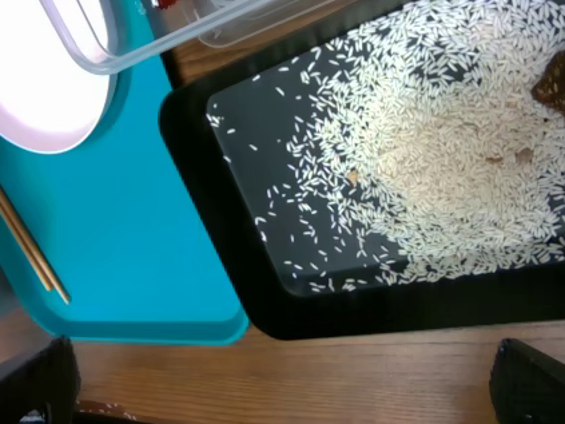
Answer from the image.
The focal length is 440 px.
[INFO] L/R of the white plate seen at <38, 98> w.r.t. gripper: left
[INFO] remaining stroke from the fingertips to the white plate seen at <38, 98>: 11 in
